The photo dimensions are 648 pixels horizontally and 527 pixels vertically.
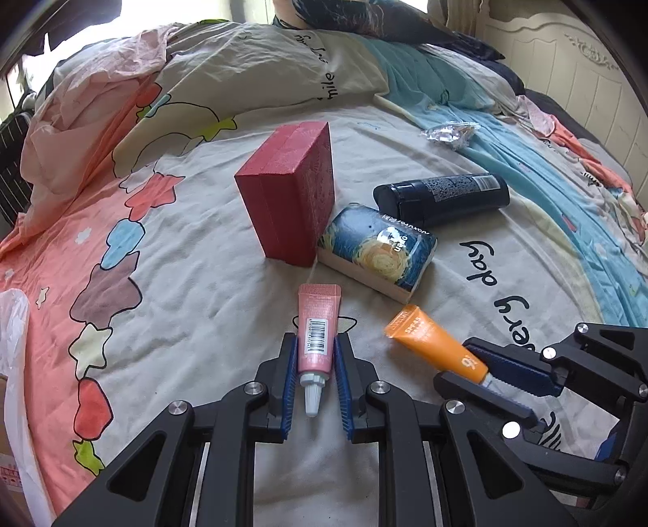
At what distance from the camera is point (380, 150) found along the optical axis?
235mm

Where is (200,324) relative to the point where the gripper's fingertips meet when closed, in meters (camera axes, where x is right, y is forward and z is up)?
(-0.069, 0.008, 0.007)

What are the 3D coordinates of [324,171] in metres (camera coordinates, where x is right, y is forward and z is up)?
(0.006, 0.147, 0.067)

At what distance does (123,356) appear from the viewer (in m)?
0.126

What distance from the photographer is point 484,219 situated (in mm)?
177

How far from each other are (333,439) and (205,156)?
0.299 meters

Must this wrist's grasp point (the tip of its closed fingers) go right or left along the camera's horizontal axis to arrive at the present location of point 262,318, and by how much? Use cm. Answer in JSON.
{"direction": "left", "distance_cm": 2.9}

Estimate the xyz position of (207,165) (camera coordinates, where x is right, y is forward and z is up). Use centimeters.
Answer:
(-11.7, 23.7, 12.4)

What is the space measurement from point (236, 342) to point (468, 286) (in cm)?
14.8

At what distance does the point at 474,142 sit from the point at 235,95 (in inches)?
13.39

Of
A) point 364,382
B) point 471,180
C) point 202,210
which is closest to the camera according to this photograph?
point 364,382

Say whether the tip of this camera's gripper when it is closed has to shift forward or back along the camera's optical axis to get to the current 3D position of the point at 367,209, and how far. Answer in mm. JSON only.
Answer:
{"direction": "forward", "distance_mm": 24}

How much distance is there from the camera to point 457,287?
141 mm

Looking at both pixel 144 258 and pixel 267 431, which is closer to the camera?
pixel 267 431

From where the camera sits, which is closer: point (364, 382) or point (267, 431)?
point (267, 431)

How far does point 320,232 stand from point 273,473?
0.143 meters

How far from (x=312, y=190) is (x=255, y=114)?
0.261 metres

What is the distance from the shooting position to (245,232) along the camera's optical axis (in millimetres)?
176

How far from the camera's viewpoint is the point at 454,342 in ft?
0.339

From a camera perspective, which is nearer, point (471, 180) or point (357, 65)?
point (471, 180)

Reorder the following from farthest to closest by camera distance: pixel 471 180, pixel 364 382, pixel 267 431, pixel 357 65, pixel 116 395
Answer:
pixel 357 65 → pixel 471 180 → pixel 116 395 → pixel 364 382 → pixel 267 431

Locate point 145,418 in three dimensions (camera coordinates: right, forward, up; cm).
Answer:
(-10.0, 10.5, -8.3)

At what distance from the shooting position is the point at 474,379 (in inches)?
3.52

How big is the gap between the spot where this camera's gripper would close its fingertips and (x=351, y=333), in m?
0.021

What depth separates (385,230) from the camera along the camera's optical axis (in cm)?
14.1

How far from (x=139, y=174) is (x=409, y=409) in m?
0.368

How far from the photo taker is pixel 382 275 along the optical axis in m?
0.129
